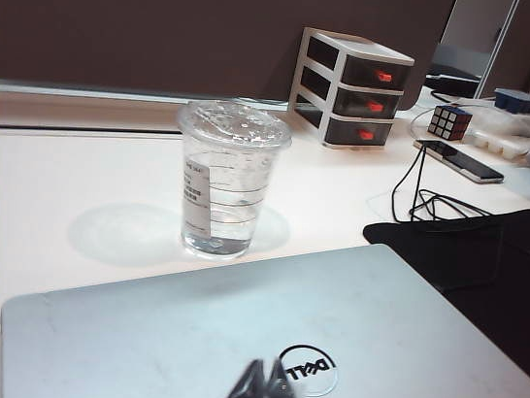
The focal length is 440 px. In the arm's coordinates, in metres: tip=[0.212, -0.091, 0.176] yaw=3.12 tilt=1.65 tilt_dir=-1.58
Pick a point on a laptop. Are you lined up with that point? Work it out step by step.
Laptop: pixel (148, 354)
Spot straight below the gripper: below the image
Error right in the image: about -0.062 m
Error up in the image: about 0.130 m
Image right, in the arm's axes = (cos(yaw), sin(yaw)) = (cos(3.12), sin(3.12)) = (-1.000, 0.022)
Image up, in the arm's axes = (-sin(yaw), cos(yaw)) = (-0.022, -1.000)
Move = error right * image right + error up * image up = -0.062 * (-1.000, 0.022) + 0.130 * (-0.022, -1.000) = (0.059, -0.131) m
Target = tip + move = (0.212, -0.091) + (0.059, -0.131) = (0.271, -0.222) m
Length of the move = sqrt(0.059^2 + (-0.131)^2) = 0.144 m
Lined up (within 0.02 m)? 0.144 >= 0.02, so no
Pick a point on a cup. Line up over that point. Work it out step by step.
Cup: pixel (234, 142)
Spot straight below the gripper: below the image
Error right in the image: about -0.044 m
Error up in the image: about 0.248 m
Image right, in the arm's axes = (cos(yaw), sin(yaw)) = (cos(3.12), sin(3.12)) = (-1.000, 0.022)
Image up, in the arm's axes = (-sin(yaw), cos(yaw)) = (-0.022, -1.000)
Move = error right * image right + error up * image up = -0.044 * (-1.000, 0.022) + 0.248 * (-0.022, -1.000) = (0.039, -0.249) m
Target = tip + move = (0.212, -0.091) + (0.039, -0.249) = (0.251, -0.340) m
Length of the move = sqrt(0.039^2 + (-0.249)^2) = 0.252 m
Lined up already (within 0.02 m)? 0.252 >= 0.02, so no
